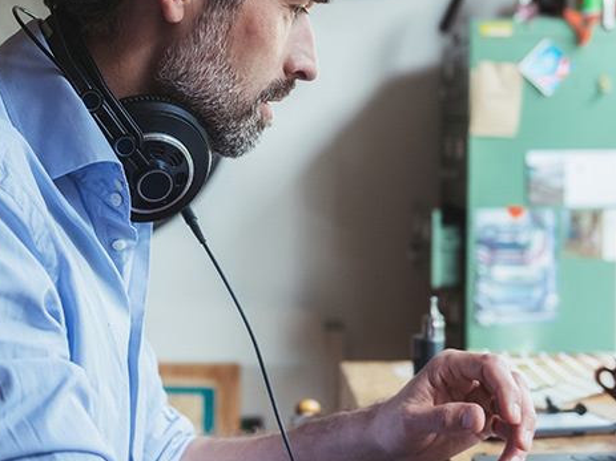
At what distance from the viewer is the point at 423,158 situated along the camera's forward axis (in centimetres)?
253

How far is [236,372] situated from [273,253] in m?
0.31

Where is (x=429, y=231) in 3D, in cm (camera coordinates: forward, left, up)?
(233, -27, 0)

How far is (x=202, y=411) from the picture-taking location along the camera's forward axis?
2.52 m

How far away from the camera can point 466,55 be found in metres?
2.11

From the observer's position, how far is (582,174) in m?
2.10

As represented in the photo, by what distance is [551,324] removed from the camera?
2.13m

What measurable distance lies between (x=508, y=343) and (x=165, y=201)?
1247 mm

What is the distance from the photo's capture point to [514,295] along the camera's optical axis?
2.11 metres

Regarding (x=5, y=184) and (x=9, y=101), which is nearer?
(x=5, y=184)

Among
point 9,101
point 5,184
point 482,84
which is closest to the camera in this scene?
point 5,184

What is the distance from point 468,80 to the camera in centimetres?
207

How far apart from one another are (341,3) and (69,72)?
5.20ft

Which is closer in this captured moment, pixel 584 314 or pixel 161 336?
pixel 584 314

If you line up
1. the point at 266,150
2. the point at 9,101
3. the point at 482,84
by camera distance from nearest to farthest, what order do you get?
the point at 9,101, the point at 482,84, the point at 266,150

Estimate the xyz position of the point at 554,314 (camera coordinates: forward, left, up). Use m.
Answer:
(2.13, -0.49, -0.17)

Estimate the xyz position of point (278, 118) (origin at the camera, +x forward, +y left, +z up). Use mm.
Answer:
(2494, 73, 274)

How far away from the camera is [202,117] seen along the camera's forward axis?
3.51ft

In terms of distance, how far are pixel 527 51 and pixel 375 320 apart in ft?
2.68

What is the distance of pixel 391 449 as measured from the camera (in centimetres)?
116

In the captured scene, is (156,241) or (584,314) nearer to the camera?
(584,314)

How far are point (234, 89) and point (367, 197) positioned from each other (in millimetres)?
1483

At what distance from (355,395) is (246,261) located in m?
0.91
